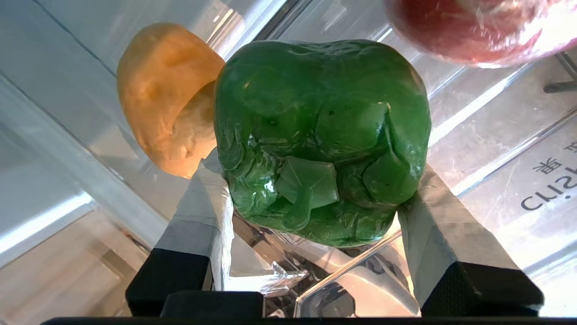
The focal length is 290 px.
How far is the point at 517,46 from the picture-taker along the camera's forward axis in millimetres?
106

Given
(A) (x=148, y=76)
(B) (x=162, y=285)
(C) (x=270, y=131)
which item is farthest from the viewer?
(A) (x=148, y=76)

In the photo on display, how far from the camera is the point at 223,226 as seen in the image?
8.4 cm

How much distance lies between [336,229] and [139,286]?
6.0cm

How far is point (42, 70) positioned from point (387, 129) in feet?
0.646

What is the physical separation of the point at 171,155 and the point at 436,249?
0.128 metres

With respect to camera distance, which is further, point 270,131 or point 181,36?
point 181,36

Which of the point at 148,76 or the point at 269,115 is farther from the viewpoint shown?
the point at 148,76

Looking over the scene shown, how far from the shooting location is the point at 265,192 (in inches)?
3.82

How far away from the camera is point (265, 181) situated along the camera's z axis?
0.311ft

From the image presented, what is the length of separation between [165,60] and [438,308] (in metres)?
0.145

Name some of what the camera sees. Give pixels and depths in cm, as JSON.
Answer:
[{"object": "potato", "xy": [169, 96], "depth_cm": 13.9}, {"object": "green bell pepper", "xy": [320, 135], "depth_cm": 8.3}]

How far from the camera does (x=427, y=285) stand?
0.263 ft

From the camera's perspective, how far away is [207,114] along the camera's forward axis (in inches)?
5.73

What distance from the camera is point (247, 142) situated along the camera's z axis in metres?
0.089

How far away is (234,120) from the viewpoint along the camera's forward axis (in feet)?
0.288

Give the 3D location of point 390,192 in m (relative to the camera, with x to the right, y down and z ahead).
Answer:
(0.030, 0.009, 0.087)

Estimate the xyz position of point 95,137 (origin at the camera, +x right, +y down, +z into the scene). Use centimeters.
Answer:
(-11.7, -1.5, 17.3)
